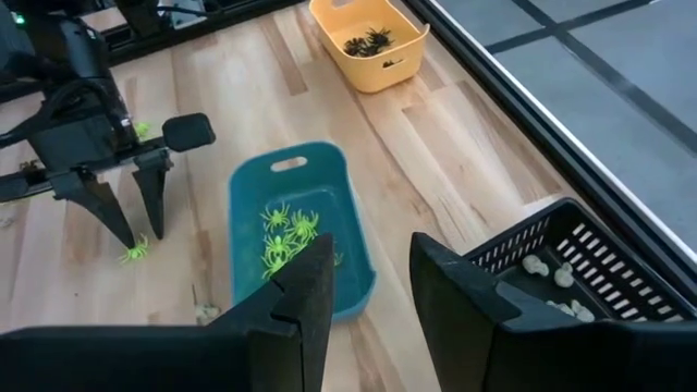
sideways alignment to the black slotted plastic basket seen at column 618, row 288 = right by 18.4 centimeters
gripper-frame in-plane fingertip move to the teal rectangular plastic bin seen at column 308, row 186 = left by 4.8 centimeters / down by 6.2 centimeters
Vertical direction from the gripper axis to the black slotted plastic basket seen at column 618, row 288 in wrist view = down
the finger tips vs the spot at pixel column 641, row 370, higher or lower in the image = higher
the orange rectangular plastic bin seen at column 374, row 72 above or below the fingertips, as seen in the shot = above
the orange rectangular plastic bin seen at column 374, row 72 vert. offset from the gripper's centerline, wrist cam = up by 4.2 centimeters
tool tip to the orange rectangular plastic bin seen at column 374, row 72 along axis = 32.1 centimeters
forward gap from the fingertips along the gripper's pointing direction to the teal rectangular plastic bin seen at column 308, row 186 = 23.6 centimeters
